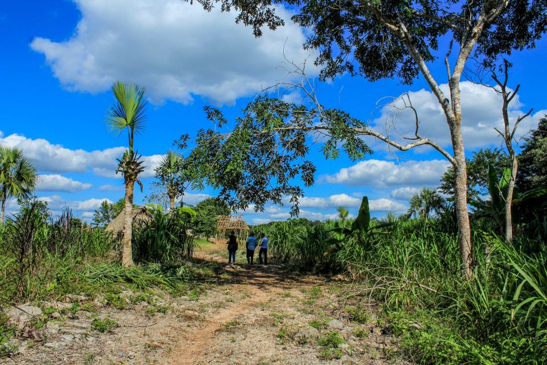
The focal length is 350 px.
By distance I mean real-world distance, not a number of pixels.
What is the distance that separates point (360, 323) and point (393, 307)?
80 cm

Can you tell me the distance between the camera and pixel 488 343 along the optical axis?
4.27 m

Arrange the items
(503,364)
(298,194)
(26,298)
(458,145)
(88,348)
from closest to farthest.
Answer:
(503,364) → (88,348) → (26,298) → (458,145) → (298,194)

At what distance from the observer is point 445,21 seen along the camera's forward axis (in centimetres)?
861

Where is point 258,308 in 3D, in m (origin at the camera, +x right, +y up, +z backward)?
(-0.31, -2.57, -7.19)

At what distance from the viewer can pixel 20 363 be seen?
400 cm

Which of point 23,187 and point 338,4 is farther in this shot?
point 23,187

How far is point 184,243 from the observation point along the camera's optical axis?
10758 mm

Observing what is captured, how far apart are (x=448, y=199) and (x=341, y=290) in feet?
14.1

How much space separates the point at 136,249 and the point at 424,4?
1005cm

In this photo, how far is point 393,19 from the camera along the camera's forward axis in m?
9.54

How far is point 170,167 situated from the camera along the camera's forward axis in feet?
27.6

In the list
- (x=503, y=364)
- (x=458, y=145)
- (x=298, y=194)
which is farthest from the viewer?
(x=298, y=194)

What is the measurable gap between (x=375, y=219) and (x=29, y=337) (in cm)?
1063

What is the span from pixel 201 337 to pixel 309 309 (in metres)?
2.28

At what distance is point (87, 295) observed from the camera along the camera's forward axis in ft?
20.7

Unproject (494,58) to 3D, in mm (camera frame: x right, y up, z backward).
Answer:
(7050, 3957, -11289)

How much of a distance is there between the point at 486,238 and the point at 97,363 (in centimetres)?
564

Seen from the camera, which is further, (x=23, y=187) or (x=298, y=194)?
(x=23, y=187)

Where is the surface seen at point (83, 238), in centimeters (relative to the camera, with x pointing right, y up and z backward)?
(-494, -146, -919)

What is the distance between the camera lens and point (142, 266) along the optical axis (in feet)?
30.2

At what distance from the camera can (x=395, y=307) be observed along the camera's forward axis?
608 centimetres

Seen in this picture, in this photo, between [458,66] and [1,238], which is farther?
[1,238]
